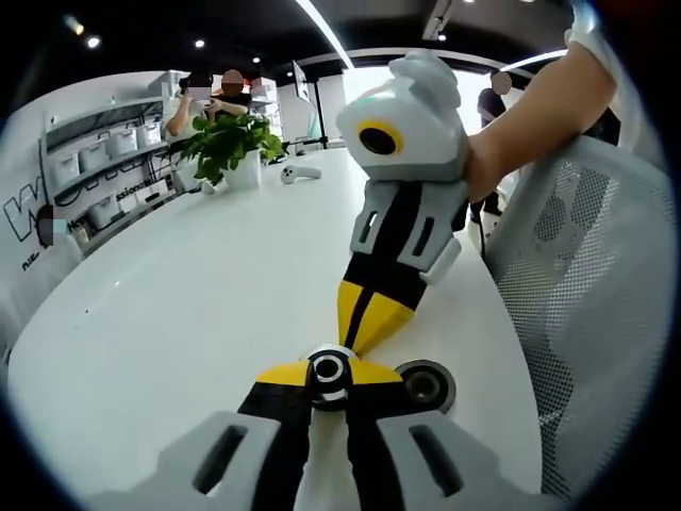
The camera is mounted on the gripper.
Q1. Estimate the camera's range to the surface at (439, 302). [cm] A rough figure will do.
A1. The depth is 18 centimetres.

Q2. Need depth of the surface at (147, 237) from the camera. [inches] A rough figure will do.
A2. About 18 inches.

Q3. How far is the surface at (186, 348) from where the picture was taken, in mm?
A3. Depth: 159 millimetres.

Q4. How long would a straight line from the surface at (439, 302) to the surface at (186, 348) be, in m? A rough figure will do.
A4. My estimate is 0.23 metres.

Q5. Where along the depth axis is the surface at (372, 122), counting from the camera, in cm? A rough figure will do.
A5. 11 centimetres or so.

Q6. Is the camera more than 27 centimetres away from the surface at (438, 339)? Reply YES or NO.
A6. NO

